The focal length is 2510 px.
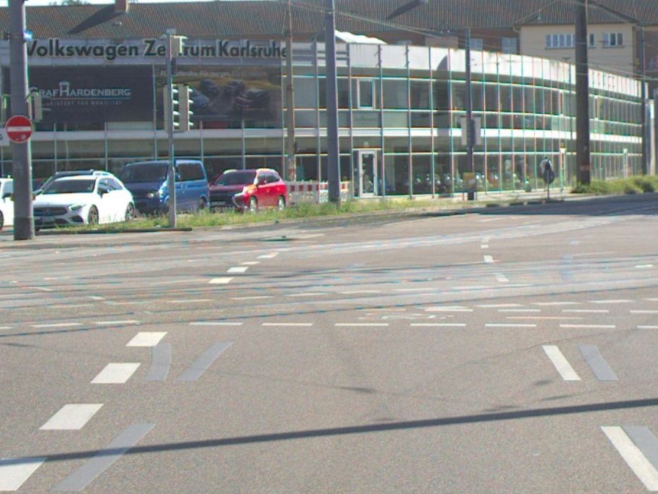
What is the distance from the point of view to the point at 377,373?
18.7m

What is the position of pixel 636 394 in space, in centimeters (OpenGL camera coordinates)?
(211, -101, -1728)

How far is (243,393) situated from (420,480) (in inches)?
186

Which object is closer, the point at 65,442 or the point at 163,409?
the point at 65,442

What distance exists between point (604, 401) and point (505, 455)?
308 cm

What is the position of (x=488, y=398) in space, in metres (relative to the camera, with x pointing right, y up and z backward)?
(1.08, -1.02, -17.00)

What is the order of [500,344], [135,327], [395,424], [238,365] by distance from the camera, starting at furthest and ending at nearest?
[135,327]
[500,344]
[238,365]
[395,424]

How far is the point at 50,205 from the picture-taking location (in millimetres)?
55185

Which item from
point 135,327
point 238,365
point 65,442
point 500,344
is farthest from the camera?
point 135,327

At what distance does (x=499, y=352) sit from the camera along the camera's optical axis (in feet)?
67.1

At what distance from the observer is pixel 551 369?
62.4ft

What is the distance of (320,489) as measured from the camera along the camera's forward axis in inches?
492

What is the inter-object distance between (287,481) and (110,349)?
817 cm

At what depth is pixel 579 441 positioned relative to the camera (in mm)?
14531

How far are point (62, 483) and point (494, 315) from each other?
11788mm

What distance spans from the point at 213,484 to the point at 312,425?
106 inches

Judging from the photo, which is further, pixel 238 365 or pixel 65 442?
pixel 238 365

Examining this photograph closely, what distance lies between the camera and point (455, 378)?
728 inches

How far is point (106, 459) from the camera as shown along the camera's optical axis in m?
13.9

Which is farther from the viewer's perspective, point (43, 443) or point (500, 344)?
point (500, 344)

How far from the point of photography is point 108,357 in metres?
20.1

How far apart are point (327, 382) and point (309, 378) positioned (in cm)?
25

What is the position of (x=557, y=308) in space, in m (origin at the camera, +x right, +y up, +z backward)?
(2.29, -0.61, -25.13)
